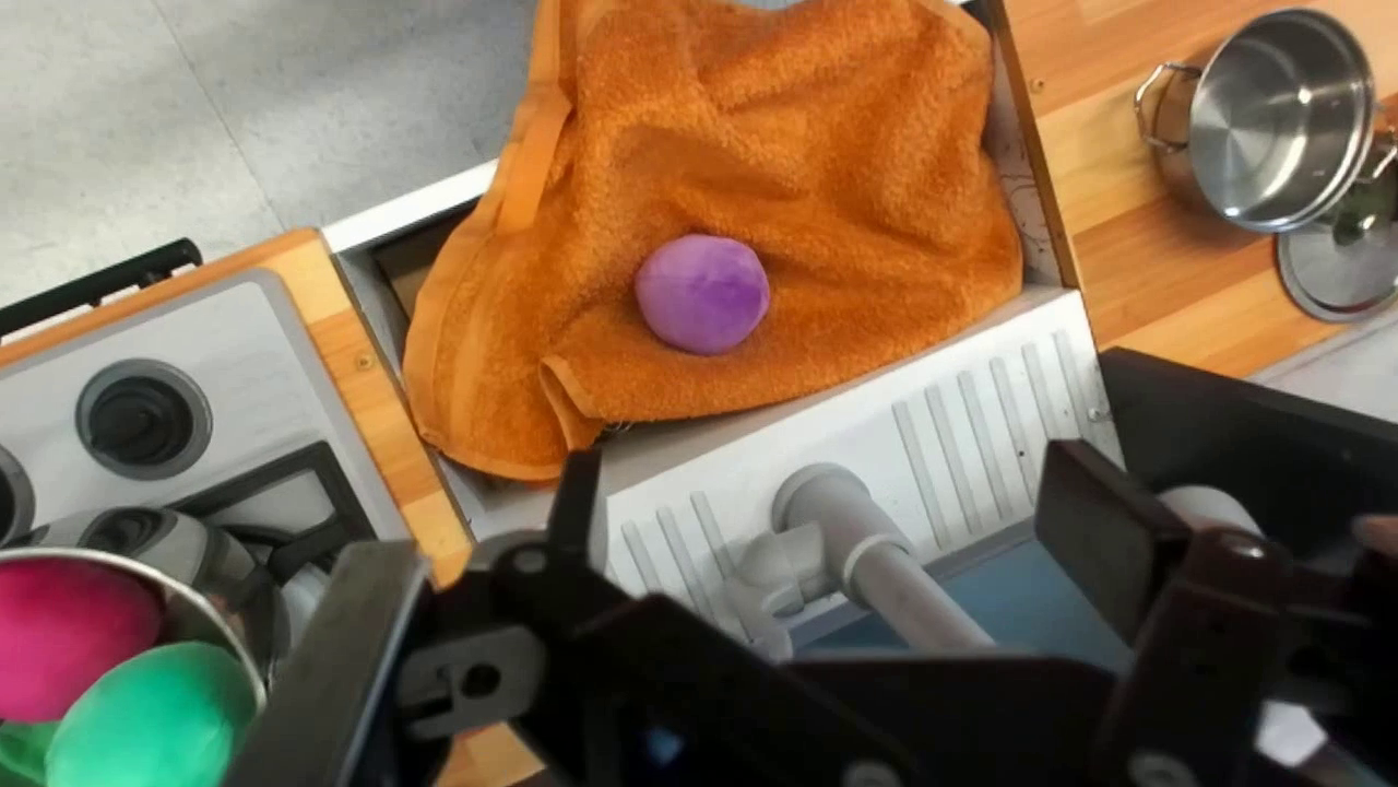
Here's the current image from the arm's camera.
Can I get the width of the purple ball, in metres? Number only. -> 0.064
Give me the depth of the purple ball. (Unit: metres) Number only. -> 0.390
